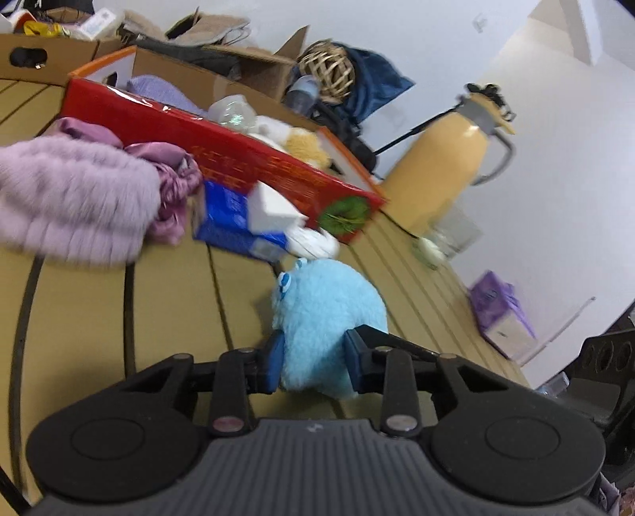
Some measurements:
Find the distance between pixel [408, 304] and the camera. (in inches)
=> approximately 13.1 inches
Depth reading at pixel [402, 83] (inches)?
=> approximately 33.2 inches
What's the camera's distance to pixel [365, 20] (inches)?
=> approximately 31.0 inches
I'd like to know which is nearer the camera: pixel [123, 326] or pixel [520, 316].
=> pixel [123, 326]
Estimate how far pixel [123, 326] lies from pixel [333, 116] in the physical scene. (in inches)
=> approximately 22.6 inches
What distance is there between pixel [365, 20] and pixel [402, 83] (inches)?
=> approximately 11.5 inches
